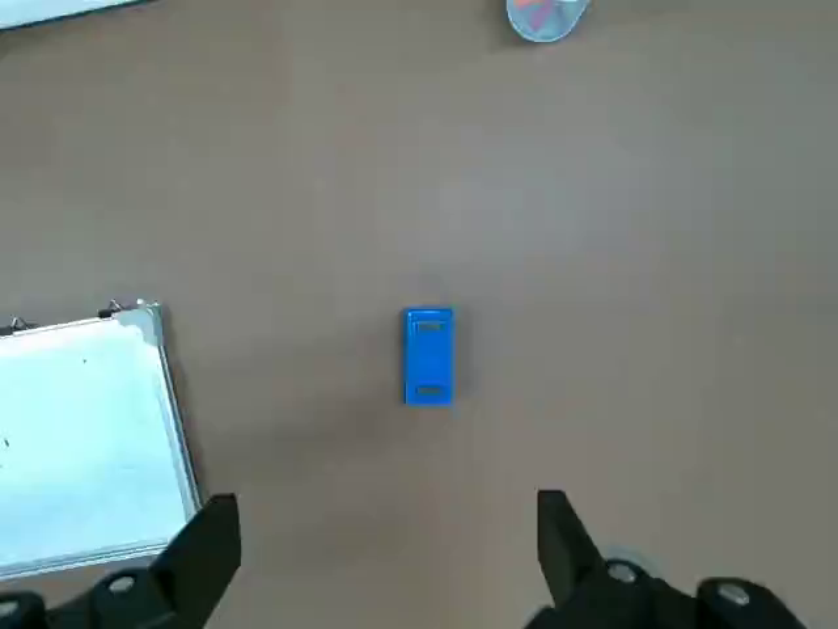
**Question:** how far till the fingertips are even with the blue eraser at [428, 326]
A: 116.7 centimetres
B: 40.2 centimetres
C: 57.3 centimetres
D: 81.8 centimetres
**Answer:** B

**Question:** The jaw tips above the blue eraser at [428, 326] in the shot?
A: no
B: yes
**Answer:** A

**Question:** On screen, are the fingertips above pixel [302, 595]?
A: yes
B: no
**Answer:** A

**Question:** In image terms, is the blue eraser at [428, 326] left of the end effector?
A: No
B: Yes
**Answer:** A

